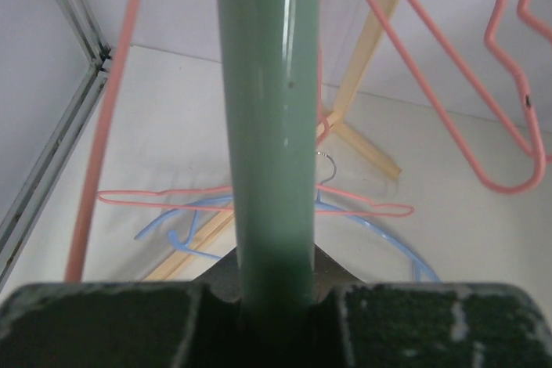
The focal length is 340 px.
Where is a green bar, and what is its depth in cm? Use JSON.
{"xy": [267, 19], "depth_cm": 4.9}
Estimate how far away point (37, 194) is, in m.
0.48
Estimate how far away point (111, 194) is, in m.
0.48
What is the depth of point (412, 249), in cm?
49.8
